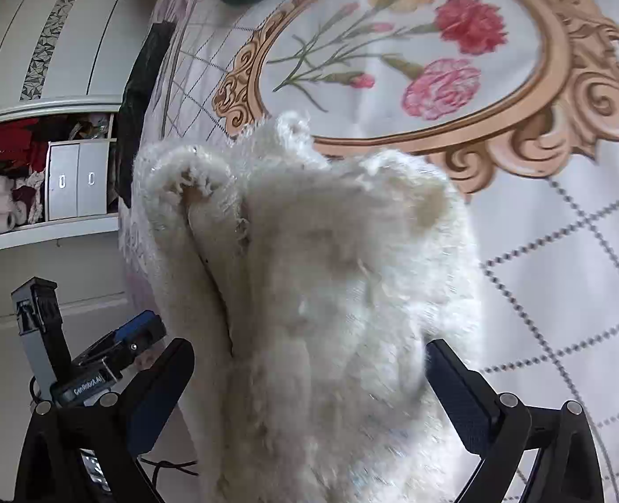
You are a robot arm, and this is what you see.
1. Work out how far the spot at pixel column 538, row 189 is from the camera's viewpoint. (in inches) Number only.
3.3
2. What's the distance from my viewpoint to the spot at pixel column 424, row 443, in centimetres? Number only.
9.2
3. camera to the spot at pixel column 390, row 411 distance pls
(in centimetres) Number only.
9.6
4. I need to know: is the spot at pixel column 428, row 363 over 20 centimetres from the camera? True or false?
false
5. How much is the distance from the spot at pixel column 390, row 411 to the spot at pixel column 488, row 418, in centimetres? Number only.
5.0
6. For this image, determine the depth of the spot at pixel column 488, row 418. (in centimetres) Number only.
5.3
